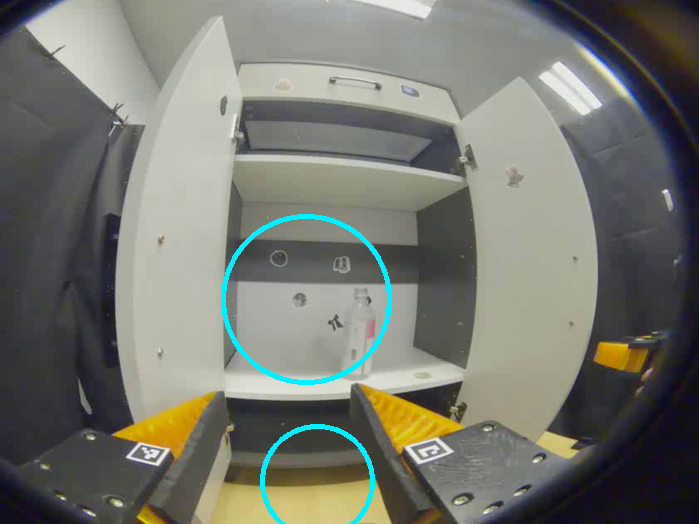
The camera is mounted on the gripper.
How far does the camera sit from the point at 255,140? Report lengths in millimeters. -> 609 mm.
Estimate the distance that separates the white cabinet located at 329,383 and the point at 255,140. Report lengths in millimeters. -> 686 mm.
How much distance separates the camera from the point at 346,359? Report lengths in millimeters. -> 491 mm.
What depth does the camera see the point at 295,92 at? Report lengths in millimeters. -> 448 mm.
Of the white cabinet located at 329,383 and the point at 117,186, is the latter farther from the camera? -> Yes.
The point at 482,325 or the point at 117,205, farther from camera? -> The point at 117,205.
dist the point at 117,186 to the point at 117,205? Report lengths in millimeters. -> 109 mm.
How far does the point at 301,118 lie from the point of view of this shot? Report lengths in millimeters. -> 525 mm.
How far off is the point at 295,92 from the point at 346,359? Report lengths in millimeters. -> 630 mm.
